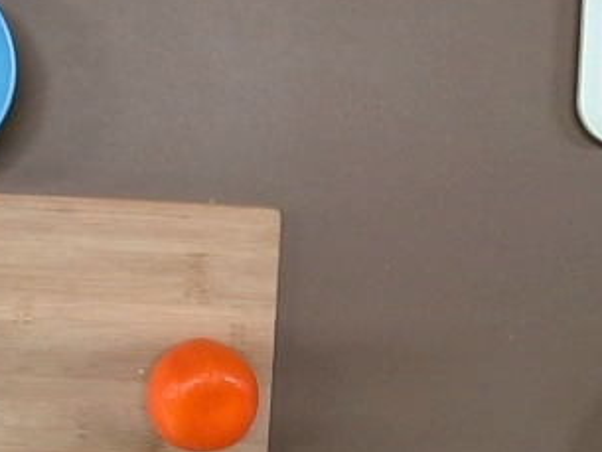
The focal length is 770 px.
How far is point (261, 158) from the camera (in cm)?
55.1
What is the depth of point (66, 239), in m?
0.543
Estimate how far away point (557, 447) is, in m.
0.574
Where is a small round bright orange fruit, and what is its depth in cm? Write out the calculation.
Position in the image: (204, 387)
Endpoints: (203, 338), (203, 451)
Size in the image = 451 - 338 = 113 px
Actual size ≈ 7.3 cm
Distance = focal length * actual size / size in the image = 770 * 7.3 / 113 = 49.7 cm
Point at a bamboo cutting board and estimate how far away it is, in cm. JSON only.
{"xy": [72, 289], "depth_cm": 54.6}
